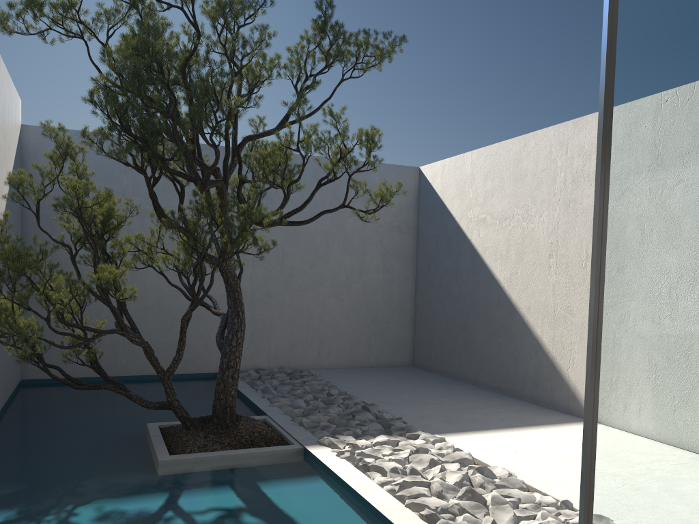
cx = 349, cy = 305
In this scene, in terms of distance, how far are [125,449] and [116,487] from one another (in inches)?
30.6

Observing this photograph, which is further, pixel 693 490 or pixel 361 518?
pixel 361 518

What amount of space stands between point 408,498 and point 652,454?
1.51 m

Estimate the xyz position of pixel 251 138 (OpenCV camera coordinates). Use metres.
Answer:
(-0.67, -1.14, 4.12)

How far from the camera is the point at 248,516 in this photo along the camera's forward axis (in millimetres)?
3194

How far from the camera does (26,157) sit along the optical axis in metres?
6.49

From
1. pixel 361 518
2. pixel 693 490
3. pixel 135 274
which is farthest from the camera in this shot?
pixel 135 274

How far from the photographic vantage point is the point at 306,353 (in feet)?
25.7

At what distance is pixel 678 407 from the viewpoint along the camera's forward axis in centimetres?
220

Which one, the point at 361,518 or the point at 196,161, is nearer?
the point at 361,518

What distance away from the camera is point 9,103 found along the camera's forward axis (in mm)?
5611

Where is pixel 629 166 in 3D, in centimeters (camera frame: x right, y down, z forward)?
(95, -47, 204)

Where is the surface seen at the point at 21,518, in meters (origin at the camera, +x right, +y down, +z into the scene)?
(-1.68, 1.09, 3.09)

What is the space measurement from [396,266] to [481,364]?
6.55ft

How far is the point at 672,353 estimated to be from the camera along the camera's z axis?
2.17m

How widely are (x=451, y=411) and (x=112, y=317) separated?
3.97 metres

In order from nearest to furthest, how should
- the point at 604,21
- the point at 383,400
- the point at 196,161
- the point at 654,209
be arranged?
the point at 604,21 → the point at 654,209 → the point at 196,161 → the point at 383,400

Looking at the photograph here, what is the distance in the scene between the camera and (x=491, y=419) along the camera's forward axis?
5.36 meters

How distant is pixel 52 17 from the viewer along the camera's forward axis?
11.5 ft

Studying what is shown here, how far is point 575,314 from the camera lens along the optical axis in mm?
5605

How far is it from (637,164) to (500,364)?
4763 millimetres

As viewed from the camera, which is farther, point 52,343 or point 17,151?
point 17,151

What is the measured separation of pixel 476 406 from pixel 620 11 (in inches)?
172
